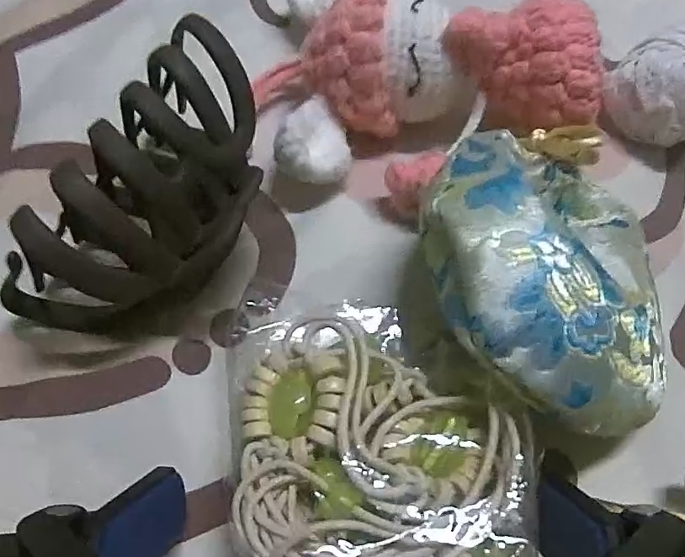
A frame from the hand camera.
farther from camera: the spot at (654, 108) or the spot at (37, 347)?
Looking at the spot at (654, 108) and the spot at (37, 347), the one further back is the spot at (654, 108).
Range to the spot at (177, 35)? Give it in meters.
Along the camera's viewing axis, the spot at (177, 35) is 0.169 metres out.
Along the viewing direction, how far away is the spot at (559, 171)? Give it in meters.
Relative to the camera, the spot at (559, 171) sits at a depth of 0.182 metres.
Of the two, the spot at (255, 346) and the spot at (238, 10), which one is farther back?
As for the spot at (255, 346) and the spot at (238, 10), the farther away is the spot at (238, 10).
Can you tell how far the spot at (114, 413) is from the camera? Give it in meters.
The spot at (114, 413) has a depth from the camera of 0.163 metres.
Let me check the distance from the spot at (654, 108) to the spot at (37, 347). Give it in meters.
The segment joining the spot at (654, 108) and the spot at (37, 347) has a length of 0.229 metres.
